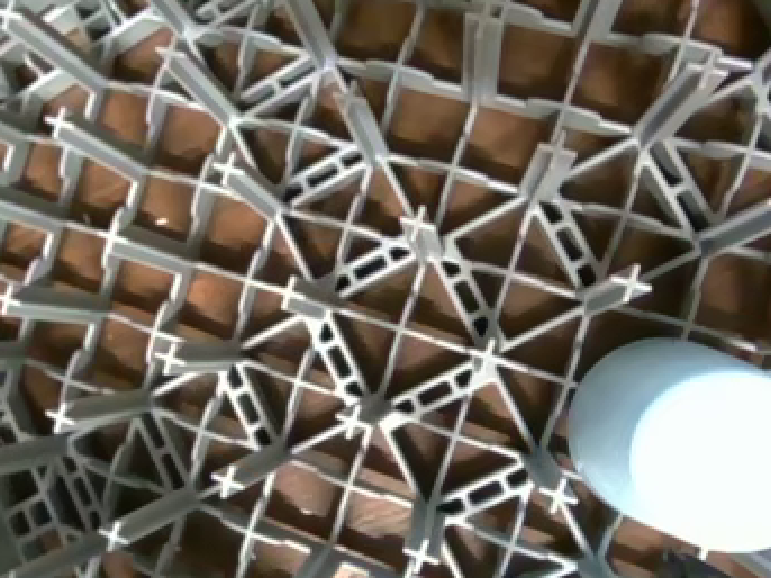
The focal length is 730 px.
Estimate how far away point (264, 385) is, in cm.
35.2
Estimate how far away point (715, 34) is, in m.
0.31
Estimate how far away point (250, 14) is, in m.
0.34
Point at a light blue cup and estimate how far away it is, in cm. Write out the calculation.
Position in the image: (700, 446)
Edge pixels: (667, 534), (741, 361)
Apparent size = √((741 − 667)² + (534 − 361)²) = 188 px
Actual size ≈ 5.8 cm
Distance = focal length × actual size ÷ apparent size = 730 × 5.8 ÷ 188 = 22.5 cm
